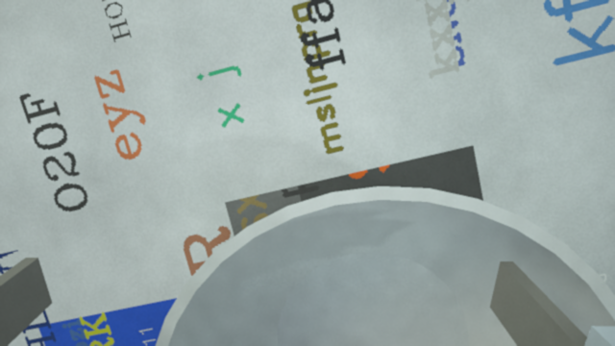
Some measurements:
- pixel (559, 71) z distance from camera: 4.0 inches
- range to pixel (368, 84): 4.2 inches
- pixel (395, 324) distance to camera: 4.4 inches
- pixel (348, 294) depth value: 4.4 inches
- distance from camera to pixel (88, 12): 4.3 inches
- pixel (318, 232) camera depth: 3.9 inches
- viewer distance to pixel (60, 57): 4.4 inches
